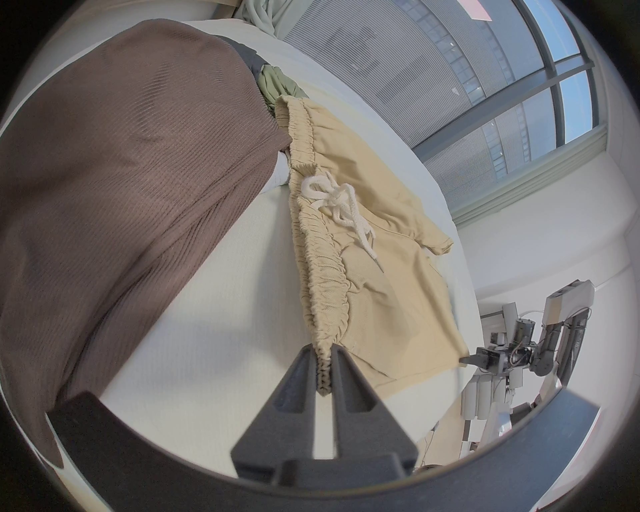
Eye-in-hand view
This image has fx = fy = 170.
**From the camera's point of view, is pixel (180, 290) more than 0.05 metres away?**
Yes.

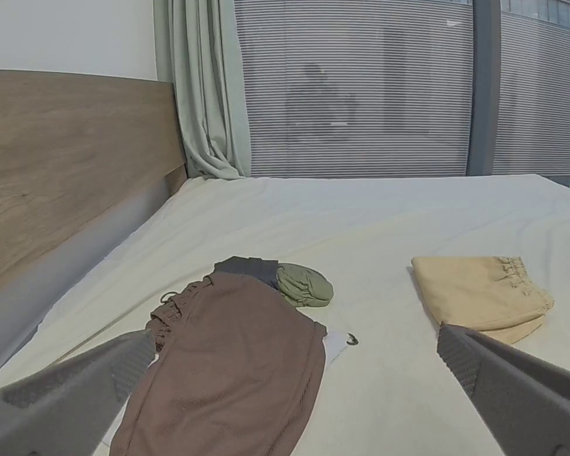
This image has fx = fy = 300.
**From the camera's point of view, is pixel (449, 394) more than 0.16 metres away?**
Yes.

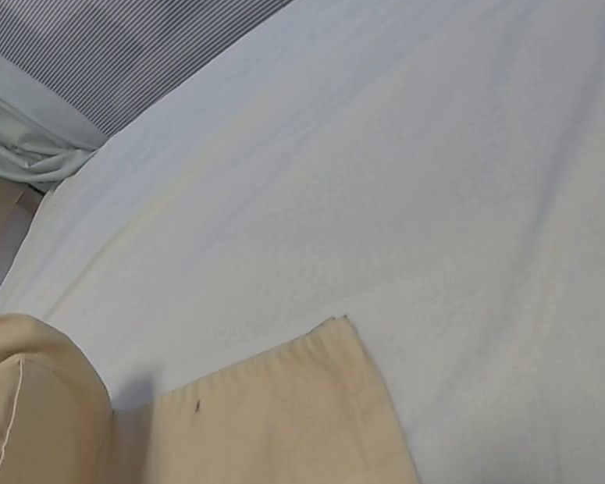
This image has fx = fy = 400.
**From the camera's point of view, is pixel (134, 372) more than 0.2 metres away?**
Yes.

